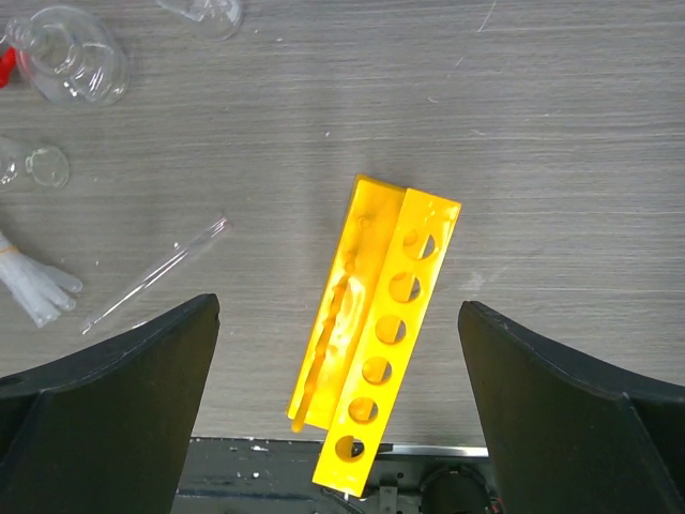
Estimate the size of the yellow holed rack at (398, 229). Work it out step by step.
Real size: about 22.4 cm
Opposite edges: (313, 478), (410, 188)
Apparent size = sqrt((410 - 313)^2 + (478 - 188)^2) = 306 px
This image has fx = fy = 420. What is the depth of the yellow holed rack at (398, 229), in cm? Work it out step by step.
Depth = focal length * real size / apparent size = 420 * 22.4 / 306 = 30.7 cm
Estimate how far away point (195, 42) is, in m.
0.37
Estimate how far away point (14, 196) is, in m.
0.39
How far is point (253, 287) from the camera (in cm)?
39.0
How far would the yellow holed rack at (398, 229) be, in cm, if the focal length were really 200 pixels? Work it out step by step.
Depth = focal length * real size / apparent size = 200 * 22.4 / 306 = 14.6 cm
